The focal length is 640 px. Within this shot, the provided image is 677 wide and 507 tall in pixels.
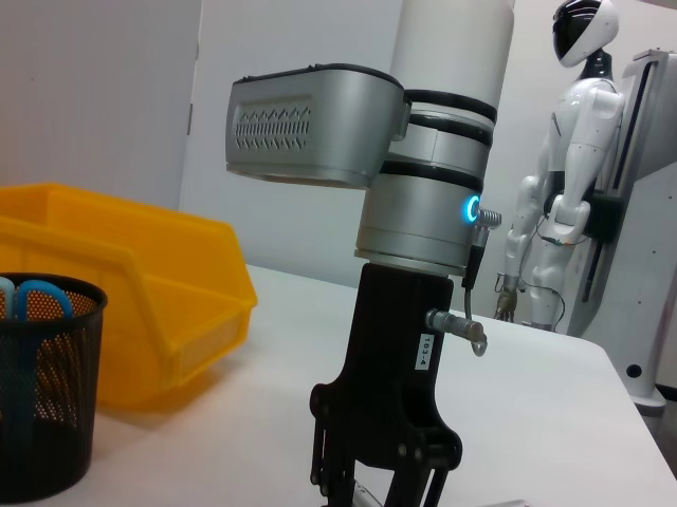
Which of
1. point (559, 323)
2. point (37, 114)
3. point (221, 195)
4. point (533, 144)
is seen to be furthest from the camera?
point (533, 144)

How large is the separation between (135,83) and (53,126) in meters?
0.155

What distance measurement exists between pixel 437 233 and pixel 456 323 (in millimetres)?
42

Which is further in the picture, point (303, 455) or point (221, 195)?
point (221, 195)

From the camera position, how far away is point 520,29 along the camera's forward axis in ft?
8.142

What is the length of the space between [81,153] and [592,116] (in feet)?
5.269

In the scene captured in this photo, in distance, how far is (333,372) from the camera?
23.07 inches

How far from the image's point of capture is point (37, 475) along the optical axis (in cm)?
34.8

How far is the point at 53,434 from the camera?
351 mm

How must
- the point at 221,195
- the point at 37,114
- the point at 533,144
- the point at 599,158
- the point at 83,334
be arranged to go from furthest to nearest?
the point at 533,144 > the point at 599,158 > the point at 221,195 > the point at 37,114 > the point at 83,334

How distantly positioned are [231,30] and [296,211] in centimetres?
26.0

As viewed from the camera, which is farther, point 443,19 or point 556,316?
point 556,316

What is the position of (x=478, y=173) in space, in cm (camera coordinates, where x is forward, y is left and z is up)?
(29.7, -6.8, 3.8)

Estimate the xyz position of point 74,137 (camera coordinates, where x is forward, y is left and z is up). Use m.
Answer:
(0.666, 0.263, 0.122)

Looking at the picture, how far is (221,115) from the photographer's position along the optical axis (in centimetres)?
90.3

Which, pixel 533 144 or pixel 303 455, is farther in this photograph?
pixel 533 144

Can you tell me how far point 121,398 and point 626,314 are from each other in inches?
75.79

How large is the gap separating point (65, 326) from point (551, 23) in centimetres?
249.7

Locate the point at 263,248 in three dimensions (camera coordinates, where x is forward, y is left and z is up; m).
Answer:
(0.933, 0.098, 0.011)

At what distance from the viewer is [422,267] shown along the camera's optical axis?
0.290 metres

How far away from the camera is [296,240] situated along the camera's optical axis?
0.918 meters

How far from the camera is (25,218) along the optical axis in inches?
22.22

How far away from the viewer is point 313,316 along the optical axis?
73.1 cm
